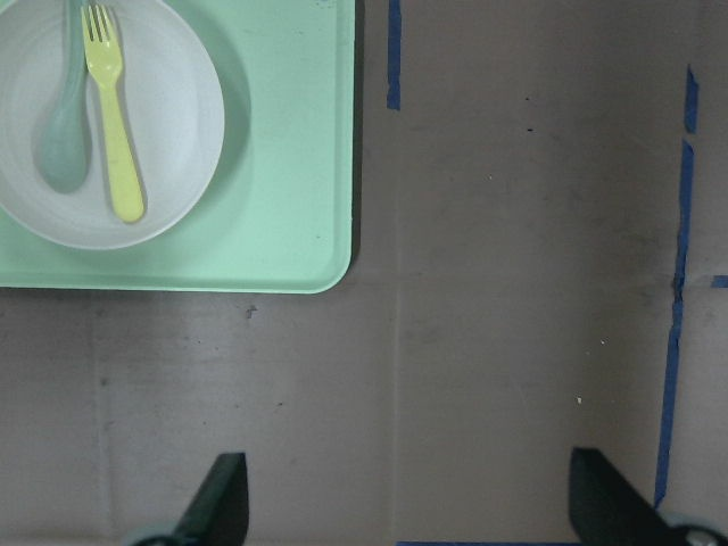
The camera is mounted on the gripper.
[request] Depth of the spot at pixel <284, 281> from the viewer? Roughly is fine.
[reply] Maybe 0.43 meters.
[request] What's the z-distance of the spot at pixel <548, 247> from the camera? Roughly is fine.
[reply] About 0.43 meters from the camera.
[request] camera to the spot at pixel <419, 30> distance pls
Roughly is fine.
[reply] Roughly 0.41 meters from the viewpoint.
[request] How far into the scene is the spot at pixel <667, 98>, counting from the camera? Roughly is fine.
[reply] Around 0.42 meters.
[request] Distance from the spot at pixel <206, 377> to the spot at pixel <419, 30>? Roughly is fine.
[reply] 0.33 meters
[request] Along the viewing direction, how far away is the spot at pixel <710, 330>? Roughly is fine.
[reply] Looks like 0.44 meters.
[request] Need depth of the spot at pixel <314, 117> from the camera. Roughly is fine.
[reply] The depth is 0.42 meters.
